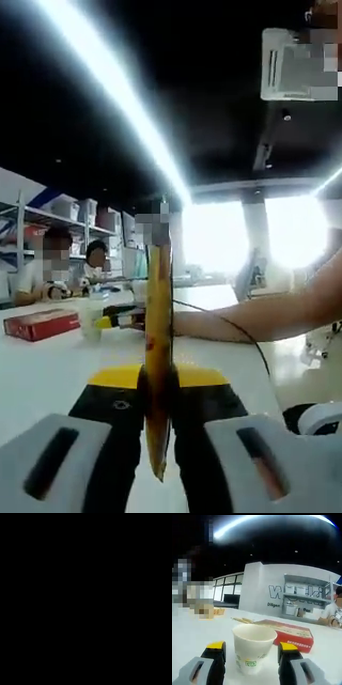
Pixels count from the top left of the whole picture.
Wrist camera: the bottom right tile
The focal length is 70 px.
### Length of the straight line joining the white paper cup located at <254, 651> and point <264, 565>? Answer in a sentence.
That's roughly 3.07 m.

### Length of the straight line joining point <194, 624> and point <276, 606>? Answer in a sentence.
That's roughly 2.44 m.

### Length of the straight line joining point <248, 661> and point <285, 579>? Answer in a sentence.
That's roughly 2.61 m.

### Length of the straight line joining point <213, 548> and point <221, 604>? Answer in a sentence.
That's roughly 2.17 m.

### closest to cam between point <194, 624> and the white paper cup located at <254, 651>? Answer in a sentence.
I'd say the white paper cup located at <254, 651>.

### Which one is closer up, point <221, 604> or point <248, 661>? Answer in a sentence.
Point <248, 661> is nearer the lens.

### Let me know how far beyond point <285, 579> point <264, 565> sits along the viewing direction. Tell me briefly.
0.40 m more distance.

